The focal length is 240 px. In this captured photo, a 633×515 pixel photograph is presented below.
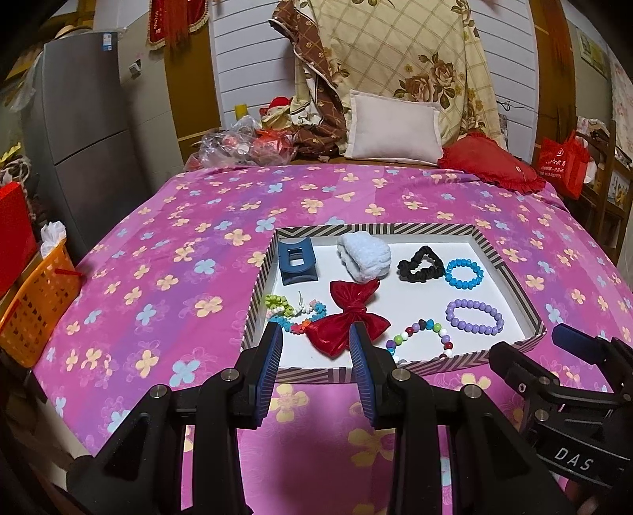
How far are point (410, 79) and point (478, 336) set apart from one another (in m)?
1.08

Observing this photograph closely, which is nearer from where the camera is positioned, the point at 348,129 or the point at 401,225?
the point at 401,225

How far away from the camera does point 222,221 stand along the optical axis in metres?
0.48

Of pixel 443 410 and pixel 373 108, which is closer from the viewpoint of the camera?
pixel 443 410

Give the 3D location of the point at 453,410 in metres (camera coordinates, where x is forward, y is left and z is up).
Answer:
(0.061, -0.045, -0.048)

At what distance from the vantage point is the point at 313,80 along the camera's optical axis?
2.592 ft

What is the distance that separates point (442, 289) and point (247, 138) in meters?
0.97

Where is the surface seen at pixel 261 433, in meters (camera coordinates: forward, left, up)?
(0.174, 0.049, -0.148)

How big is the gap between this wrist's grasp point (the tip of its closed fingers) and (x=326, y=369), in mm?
74

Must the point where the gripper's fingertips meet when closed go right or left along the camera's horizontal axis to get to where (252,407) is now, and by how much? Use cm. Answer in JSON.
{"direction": "left", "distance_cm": 2.0}

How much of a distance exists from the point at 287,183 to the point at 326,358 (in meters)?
0.51

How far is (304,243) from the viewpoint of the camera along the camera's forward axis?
34.2cm

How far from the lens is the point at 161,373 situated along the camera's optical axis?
0.22 metres

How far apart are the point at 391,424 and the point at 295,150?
1.00 meters

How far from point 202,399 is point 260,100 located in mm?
1325

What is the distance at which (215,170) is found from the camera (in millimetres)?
783

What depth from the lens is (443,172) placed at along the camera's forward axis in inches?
23.46

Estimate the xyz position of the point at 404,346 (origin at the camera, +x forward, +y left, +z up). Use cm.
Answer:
(23.2, -9.1, -8.4)

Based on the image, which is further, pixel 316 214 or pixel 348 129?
pixel 348 129

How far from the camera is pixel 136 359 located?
9.08 inches

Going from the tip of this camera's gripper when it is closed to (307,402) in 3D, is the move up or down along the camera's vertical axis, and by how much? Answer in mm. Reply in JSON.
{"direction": "down", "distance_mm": 90}

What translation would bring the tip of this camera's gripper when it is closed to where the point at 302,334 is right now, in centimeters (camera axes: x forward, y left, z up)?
(12.4, 1.5, -3.9)

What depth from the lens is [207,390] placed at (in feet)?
0.22

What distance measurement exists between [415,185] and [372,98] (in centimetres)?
65.8

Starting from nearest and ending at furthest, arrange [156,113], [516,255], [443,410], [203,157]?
[443,410] → [516,255] → [203,157] → [156,113]

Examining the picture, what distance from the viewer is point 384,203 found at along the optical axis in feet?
1.59

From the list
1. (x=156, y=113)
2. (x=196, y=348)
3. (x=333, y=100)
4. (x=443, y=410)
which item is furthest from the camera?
(x=156, y=113)
